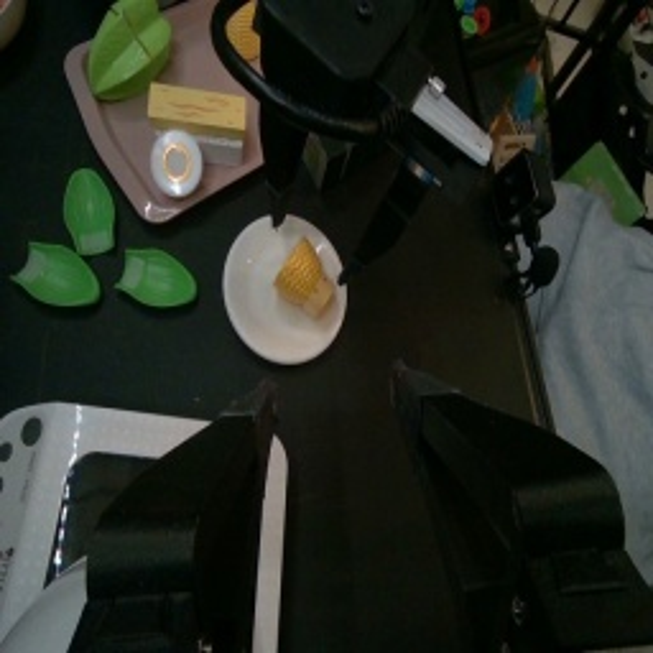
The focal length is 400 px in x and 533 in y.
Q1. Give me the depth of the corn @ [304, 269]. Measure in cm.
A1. 32.6

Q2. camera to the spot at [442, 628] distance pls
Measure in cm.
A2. 31.6

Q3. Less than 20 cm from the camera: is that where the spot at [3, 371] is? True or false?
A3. False.

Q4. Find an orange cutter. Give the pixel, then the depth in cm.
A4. No orange cutter in this image.

